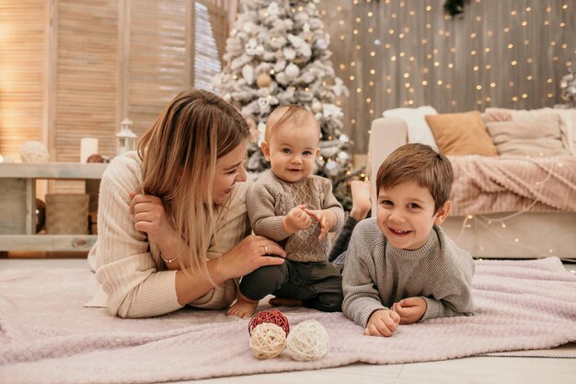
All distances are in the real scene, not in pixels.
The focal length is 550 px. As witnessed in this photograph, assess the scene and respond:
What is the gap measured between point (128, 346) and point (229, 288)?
0.42m

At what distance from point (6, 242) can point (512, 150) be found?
313 centimetres

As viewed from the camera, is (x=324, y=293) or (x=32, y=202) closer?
(x=324, y=293)

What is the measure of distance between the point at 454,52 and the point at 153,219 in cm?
403

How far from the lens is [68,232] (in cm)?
325

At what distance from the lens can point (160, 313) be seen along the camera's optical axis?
148 cm

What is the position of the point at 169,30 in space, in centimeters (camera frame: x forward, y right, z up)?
(475, -101, 138)

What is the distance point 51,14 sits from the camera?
4.58 metres

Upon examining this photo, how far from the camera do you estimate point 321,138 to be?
420cm

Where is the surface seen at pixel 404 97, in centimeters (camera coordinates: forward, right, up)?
(488, 102, 83)

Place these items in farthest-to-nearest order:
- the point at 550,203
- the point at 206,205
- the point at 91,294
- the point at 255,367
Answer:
1. the point at 550,203
2. the point at 91,294
3. the point at 206,205
4. the point at 255,367

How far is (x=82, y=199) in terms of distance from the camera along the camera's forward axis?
3273mm

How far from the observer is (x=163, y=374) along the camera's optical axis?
3.32ft

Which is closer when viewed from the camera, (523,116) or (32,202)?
(32,202)

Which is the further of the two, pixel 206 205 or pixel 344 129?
pixel 344 129

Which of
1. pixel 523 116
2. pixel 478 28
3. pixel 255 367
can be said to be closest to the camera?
pixel 255 367

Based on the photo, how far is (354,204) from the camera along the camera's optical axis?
181cm

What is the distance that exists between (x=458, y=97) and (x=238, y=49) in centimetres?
196

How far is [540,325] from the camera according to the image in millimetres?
1369

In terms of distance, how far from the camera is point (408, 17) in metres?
4.83

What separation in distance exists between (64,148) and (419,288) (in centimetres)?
386

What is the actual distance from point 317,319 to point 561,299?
0.75 m

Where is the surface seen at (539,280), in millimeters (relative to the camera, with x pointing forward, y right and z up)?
(2035, 925, -325)
